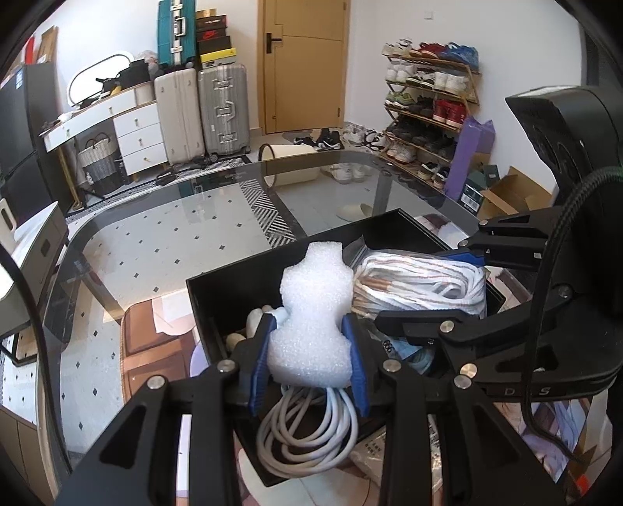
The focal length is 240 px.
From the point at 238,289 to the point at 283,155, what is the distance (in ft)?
3.421

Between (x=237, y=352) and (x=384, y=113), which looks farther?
(x=384, y=113)

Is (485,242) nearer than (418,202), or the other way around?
(485,242)

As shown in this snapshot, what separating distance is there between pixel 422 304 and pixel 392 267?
0.034 metres

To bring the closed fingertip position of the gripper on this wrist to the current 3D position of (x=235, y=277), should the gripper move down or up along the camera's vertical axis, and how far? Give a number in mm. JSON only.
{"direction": "up", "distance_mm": 23}

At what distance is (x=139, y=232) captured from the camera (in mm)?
296

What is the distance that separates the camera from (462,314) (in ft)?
0.325

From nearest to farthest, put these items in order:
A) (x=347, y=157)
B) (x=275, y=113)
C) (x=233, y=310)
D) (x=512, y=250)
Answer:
1. (x=512, y=250)
2. (x=233, y=310)
3. (x=347, y=157)
4. (x=275, y=113)

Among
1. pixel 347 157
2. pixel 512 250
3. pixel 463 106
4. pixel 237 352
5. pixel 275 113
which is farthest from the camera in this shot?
pixel 275 113

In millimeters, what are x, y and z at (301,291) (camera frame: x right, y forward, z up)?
(-4, 120, -16)

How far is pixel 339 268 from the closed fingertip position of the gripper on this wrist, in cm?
3.4

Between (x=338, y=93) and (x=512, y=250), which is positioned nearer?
(x=512, y=250)

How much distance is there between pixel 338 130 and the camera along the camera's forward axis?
7.425 ft

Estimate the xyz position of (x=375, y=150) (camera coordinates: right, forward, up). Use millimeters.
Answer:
(542, 1793, 898)

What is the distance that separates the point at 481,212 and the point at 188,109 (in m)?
1.967

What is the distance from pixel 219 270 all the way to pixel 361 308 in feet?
0.302

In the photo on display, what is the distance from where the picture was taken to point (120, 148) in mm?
1184

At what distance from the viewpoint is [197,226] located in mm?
308

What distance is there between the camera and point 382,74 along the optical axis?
1598 millimetres

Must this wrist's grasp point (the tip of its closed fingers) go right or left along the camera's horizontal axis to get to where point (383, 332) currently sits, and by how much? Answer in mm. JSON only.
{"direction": "right", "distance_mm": 44}

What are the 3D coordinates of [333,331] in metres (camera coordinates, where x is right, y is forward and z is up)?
(0.011, 0.107, -0.033)

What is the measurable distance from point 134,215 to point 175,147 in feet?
4.803

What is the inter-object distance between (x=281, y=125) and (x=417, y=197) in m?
2.191

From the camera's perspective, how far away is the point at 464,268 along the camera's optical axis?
127 millimetres

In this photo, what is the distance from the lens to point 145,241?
0.922ft

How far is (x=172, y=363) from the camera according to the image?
0.160 m

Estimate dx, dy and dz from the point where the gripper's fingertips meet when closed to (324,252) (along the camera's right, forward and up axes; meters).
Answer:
(0.009, 0.013, 0.038)
